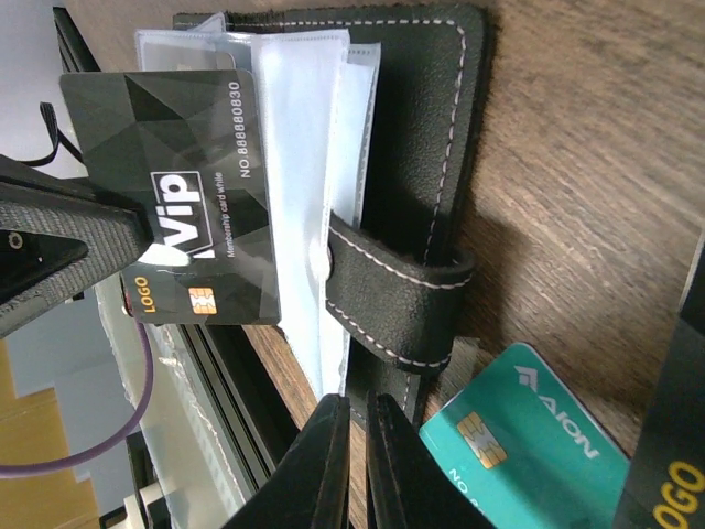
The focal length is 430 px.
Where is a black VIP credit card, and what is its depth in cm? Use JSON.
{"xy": [170, 142], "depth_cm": 12.7}
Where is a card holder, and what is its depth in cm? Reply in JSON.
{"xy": [398, 281], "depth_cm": 7.7}
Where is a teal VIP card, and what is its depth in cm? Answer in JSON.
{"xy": [514, 441], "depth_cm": 8.4}
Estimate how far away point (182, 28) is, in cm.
17.2
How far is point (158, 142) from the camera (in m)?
0.127
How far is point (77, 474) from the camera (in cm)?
275.6
